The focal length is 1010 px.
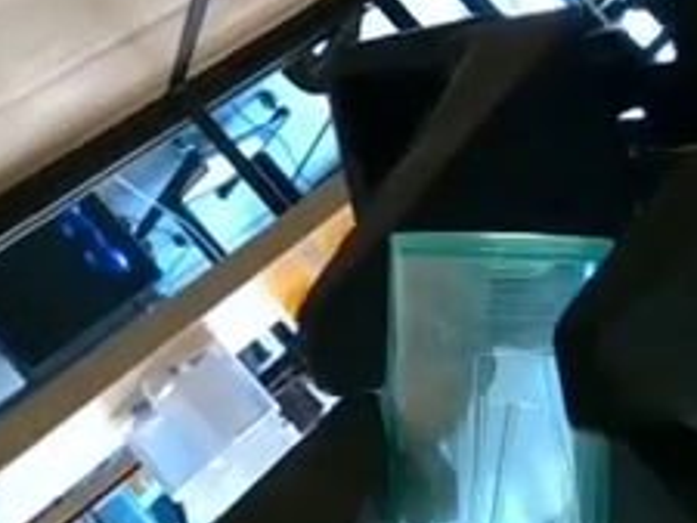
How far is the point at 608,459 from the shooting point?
0.302 feet

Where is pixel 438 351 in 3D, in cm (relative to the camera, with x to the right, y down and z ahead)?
(0.9, 0.9, 10.3)

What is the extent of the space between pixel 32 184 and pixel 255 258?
24.6cm

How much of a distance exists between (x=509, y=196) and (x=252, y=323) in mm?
264

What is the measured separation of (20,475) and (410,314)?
26.8 cm

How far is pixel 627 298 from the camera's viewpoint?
0.332 ft

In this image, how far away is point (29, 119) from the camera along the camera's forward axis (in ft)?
1.627

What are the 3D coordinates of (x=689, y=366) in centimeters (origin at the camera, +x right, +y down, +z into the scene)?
(3.6, 1.1, 10.5)

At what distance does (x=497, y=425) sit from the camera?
0.100m

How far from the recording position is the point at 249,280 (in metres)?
0.353

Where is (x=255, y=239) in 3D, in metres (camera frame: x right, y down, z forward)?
(-0.033, -0.008, 0.361)

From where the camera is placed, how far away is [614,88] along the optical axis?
16.7 centimetres

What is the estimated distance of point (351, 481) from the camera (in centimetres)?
8.3

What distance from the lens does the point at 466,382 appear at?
0.101m

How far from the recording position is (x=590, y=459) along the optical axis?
96 millimetres

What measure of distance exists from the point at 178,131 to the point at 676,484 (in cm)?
54.4

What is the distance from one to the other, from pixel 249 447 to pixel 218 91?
296 mm
